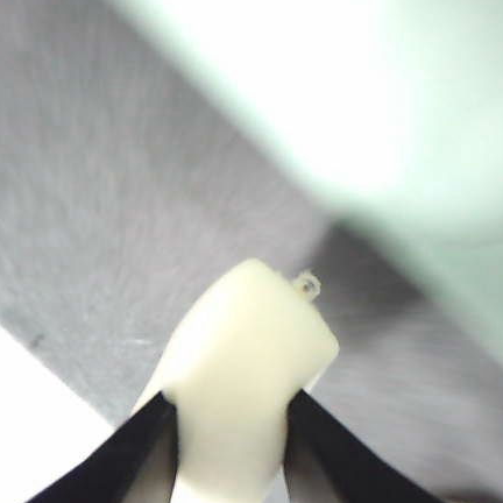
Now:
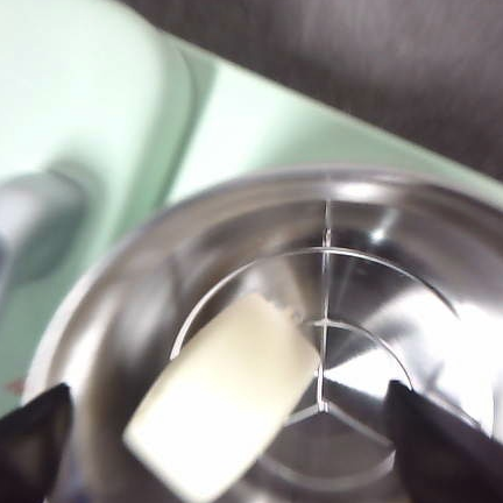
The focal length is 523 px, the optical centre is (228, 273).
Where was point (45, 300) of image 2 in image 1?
out of view
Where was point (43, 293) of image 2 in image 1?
out of view
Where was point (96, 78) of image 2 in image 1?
out of view
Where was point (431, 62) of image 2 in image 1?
out of view
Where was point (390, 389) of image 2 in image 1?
on the gripper
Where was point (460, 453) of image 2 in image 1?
on the gripper
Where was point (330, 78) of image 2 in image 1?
out of view
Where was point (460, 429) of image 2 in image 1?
on the gripper
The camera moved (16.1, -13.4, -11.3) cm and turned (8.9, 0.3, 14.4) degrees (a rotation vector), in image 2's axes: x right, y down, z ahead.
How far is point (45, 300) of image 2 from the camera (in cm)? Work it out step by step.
Match in image 1: out of view, so can't triangulate
Estimated depth ≈ 19.3 cm
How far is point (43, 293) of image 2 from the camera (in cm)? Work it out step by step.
Match in image 1: out of view, so can't triangulate
Estimated depth ≈ 19.1 cm
